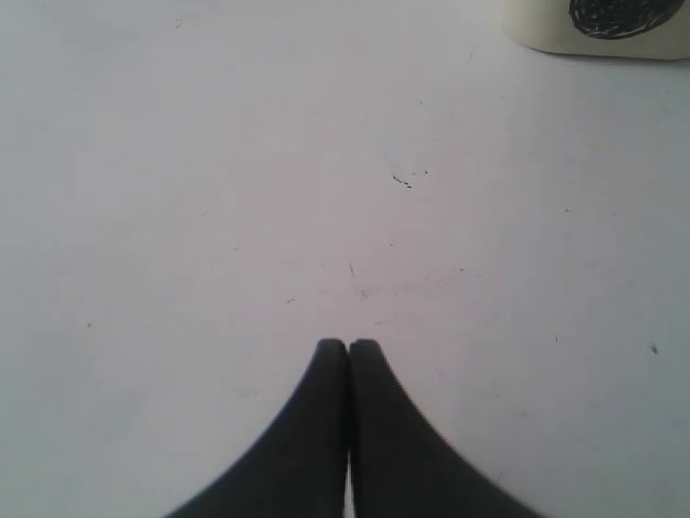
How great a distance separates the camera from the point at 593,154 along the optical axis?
0.323 m

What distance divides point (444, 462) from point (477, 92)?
0.331 metres

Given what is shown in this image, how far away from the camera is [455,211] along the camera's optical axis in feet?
0.969

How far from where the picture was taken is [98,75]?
15.59 inches

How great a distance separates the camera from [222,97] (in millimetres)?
372

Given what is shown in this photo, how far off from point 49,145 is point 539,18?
33.4 cm

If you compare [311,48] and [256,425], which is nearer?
[256,425]

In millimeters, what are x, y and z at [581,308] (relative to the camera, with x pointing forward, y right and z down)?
(255, 109, 23)

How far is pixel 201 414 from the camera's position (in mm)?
227

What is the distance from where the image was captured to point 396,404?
89 millimetres

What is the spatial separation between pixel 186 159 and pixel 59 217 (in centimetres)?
7.7

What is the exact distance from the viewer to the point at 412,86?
37.2 cm

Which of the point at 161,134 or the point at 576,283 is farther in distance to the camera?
the point at 161,134

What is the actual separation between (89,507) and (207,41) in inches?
13.37

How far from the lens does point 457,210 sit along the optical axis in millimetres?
296

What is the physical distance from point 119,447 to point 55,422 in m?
0.032

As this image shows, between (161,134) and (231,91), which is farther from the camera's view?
(231,91)

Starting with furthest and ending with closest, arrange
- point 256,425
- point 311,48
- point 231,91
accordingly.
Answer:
1. point 311,48
2. point 231,91
3. point 256,425

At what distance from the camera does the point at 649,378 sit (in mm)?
233

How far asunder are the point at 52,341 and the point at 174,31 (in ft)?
0.942

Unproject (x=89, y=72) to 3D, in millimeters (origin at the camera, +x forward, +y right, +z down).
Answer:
(399, -189, -138)

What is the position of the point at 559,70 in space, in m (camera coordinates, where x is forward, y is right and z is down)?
(0.377, 0.149, -0.132)

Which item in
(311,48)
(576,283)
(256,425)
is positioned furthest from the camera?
(311,48)
